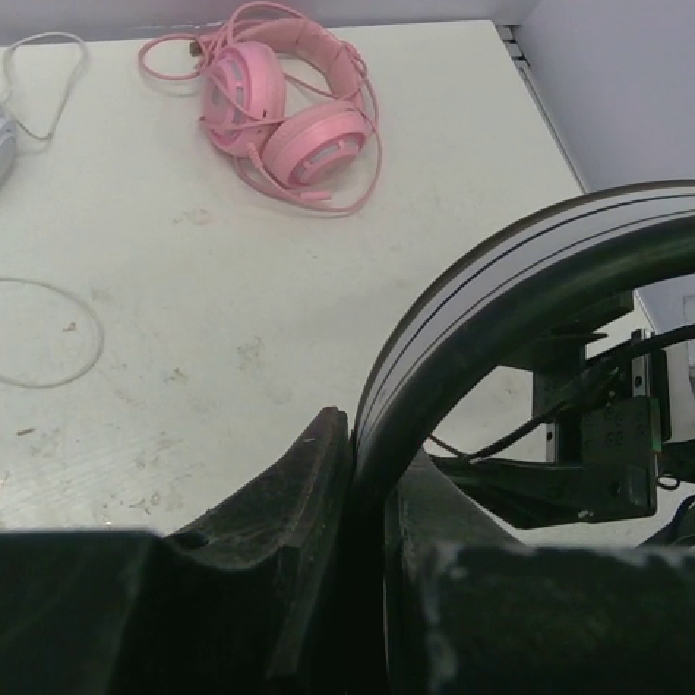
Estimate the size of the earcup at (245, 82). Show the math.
Real size ≈ 9.8 cm
Edge pixels: (245, 43), (245, 154)
Size in pixels = 154 - 43 = 111 px
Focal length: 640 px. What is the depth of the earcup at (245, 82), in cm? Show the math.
Depth = focal length × real size / size in pixels = 640 × 9.8 / 111 = 56.5 cm
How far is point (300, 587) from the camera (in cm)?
6.2
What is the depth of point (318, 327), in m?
0.628
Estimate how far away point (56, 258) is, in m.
0.542
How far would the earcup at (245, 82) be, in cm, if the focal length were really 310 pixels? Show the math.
Depth = focal length × real size / size in pixels = 310 × 9.8 / 111 = 27.4 cm
